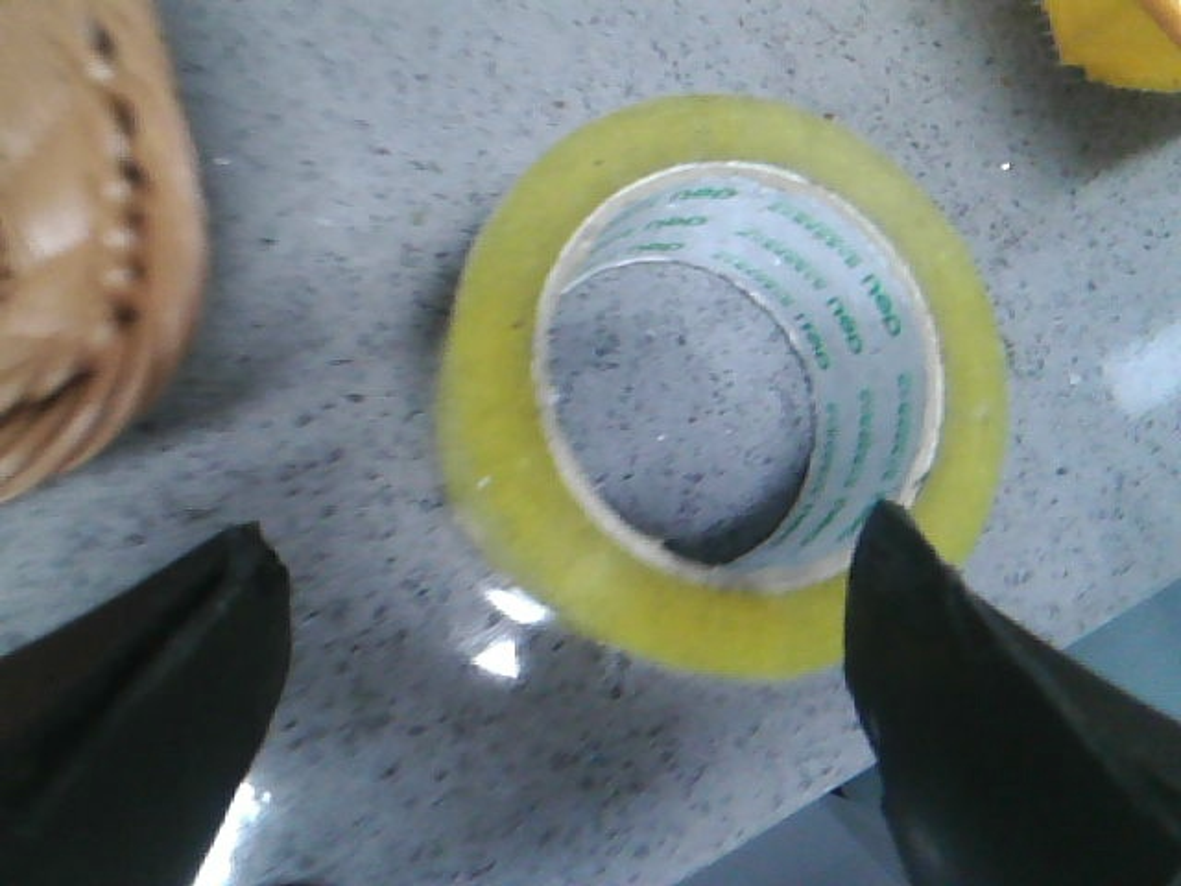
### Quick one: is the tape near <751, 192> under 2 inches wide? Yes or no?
no

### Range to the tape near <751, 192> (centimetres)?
I'd estimate 18.3 centimetres.

